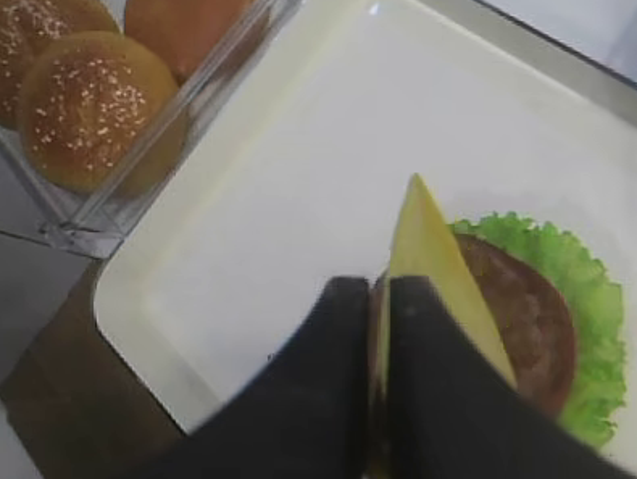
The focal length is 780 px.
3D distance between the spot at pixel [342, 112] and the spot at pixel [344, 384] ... 34.6 centimetres
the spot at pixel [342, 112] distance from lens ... 42.1 centimetres
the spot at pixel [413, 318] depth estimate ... 10.1 centimetres
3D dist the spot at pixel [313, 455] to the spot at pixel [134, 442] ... 144.8 centimetres
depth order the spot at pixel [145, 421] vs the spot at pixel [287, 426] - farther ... The spot at pixel [145, 421]
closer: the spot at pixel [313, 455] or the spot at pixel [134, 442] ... The spot at pixel [313, 455]
